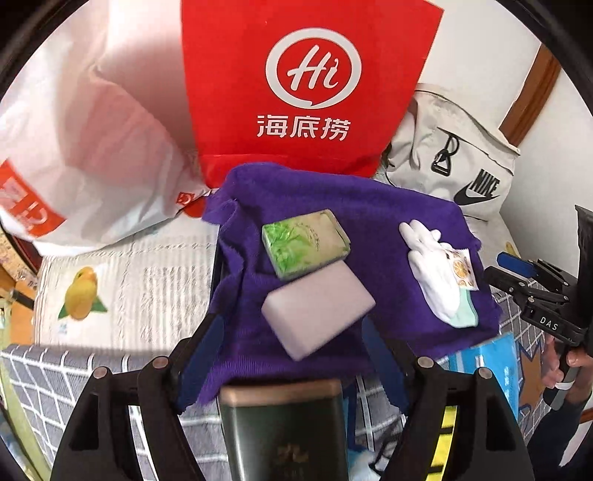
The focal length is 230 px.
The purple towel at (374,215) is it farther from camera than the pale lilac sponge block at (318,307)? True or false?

True

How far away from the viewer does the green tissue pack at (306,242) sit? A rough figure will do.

Somewhere near 21 centimetres.

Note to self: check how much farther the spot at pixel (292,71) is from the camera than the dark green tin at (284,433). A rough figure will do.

Close to 4 centimetres.

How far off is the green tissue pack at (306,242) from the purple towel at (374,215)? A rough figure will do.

Close to 12 centimetres.

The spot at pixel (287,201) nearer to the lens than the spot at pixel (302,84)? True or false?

False

